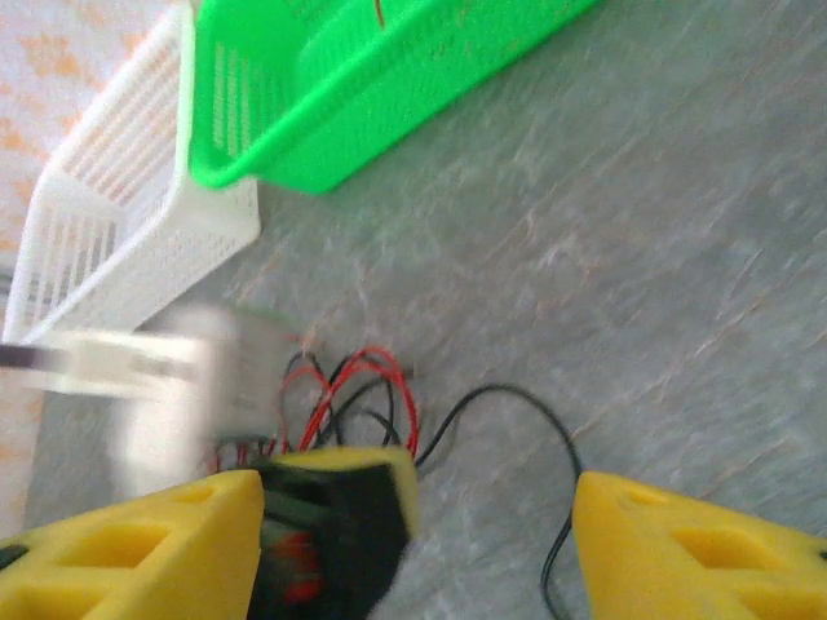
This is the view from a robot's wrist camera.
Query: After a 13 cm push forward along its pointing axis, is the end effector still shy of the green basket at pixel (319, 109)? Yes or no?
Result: yes
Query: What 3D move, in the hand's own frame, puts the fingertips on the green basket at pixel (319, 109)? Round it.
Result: The gripper should go 6 cm to the left, 5 cm up and 26 cm forward.
